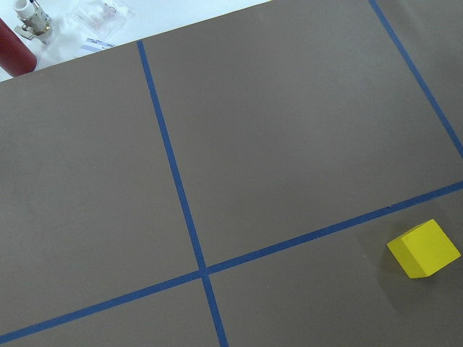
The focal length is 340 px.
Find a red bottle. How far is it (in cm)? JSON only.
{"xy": [18, 61], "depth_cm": 61.1}
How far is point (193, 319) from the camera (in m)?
0.43
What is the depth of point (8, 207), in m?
0.49
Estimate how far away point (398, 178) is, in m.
0.47
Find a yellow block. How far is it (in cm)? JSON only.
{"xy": [423, 249], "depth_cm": 39.5}
